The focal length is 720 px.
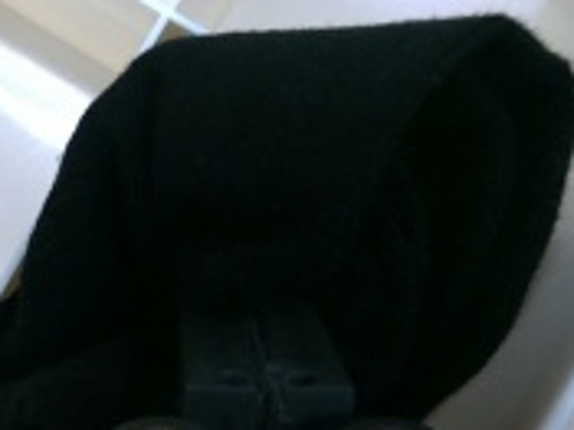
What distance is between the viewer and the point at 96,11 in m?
0.110

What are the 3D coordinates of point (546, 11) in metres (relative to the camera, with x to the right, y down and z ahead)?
(0.050, -0.040, 0.155)

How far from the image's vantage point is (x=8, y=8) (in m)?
0.137

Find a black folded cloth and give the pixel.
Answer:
[332,198]

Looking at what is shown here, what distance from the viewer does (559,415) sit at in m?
0.074

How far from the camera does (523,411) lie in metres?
0.067

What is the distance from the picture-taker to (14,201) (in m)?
0.136

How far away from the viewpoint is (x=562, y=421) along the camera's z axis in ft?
0.242

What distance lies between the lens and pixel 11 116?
0.137 meters

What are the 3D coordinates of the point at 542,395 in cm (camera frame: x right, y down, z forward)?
(2.6, 1.9, 7.8)

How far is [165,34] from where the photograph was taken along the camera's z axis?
82 millimetres
